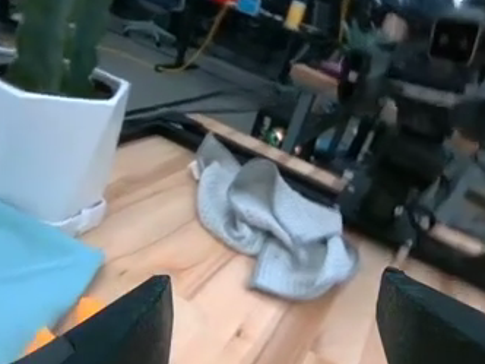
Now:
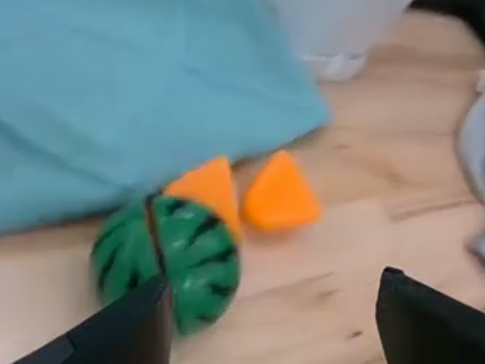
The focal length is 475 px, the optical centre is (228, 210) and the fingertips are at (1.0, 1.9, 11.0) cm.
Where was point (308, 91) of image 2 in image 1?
[76, 246]
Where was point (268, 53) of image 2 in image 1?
[29, 235]
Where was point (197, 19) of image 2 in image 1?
out of view
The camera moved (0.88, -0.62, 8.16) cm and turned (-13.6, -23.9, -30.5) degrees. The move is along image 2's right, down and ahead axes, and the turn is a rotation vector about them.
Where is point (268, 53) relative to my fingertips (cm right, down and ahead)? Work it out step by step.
Match in image 1: (29, 235)
Lens distortion: small
Corrected for the turn = (29, 235) rotated by (13.6, 23.9, 30.5) degrees = (270, 77)
Disparity in y = 77 − 53 = 24 px
Pixels from centre = 77 − 210 = -133 px
Depth = (focal length × move down − pixels from centre × move ahead) / disparity = (475 × (-0.62) − (-133) × 8.16) / 24 = (-294.5 − (-1085.28)) / 24 = 790.78 / 24 = 32.9 cm
Right of the camera = (x − centre x) × depth / focal length = (268 − 228) × 32.9 / 475 = 2.8 cm
Down from the camera = (y − centre y) × depth / focal length = (53 − 210) × 32.9 / 475 = -10.9 cm
Offset = (right, down, depth) − fingertips = (2.8, -10.9, 32.9) − (1.0, 1.9, 11.0) = (1.8, -12.8, 21.9) cm
Between the fingers? no
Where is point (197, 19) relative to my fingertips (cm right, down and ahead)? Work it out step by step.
Match in image 1: out of view, so can't triangulate
Estimated depth ≈ 32.8 cm
Right of the camera = (x − centre x) × depth / focal length = (197 − 228) × 32.8 / 475 = -2.1 cm
Down from the camera = (y − centre y) × depth / focal length = (19 − 210) × 32.8 / 475 = -13.2 cm
Offset = (right, down, depth) − fingertips = (-2.1, -13.2, 32.8) − (1.0, 1.9, 11.0) = (-3.1, -15.1, 21.8) cm
Between the fingers? no
